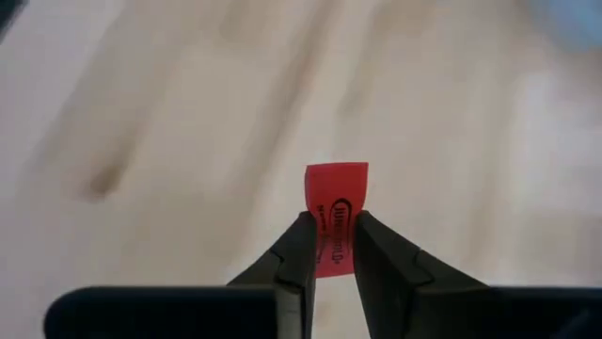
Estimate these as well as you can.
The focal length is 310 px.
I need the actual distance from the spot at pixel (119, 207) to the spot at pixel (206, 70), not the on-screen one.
0.106 m

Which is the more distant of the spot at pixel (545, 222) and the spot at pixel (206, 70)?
The spot at pixel (545, 222)

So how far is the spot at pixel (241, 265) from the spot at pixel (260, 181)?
0.059 m

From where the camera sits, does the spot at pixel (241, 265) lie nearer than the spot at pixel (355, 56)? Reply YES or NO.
YES

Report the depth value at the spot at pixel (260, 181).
0.218 m

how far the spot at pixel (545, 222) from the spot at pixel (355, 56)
0.278 m

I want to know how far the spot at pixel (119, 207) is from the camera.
0.185 m

